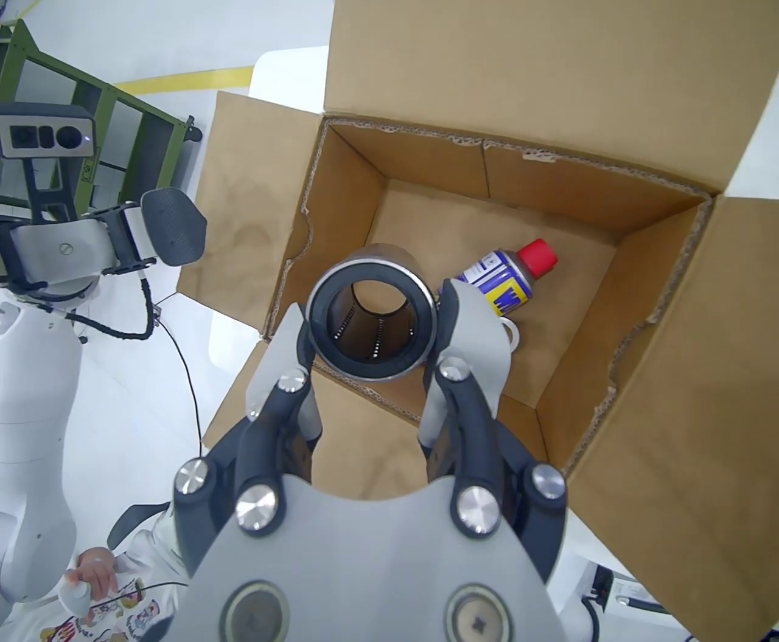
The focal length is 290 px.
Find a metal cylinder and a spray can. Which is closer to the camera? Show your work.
Metal cylinder: pixel (369, 341), depth ≈ 12.9 cm
Spray can: pixel (507, 275), depth ≈ 28.9 cm
Compare the depths: 12.9 < 28.9
Closer: metal cylinder
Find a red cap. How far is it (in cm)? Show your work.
Position in the image: (539, 257)
Edge pixels: (529, 244), (548, 271)
Apparent size = √((548 - 529)² + (271 - 244)²) = 33 px
Real size ≈ 3.5 cm
Depth = focal length × real size / apparent size = 290 × 3.5 / 33 = 30.8 cm
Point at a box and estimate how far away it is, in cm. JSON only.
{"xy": [599, 127], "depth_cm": 17.4}
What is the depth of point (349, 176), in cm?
32.8
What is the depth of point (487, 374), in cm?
8.5
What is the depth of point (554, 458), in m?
0.231
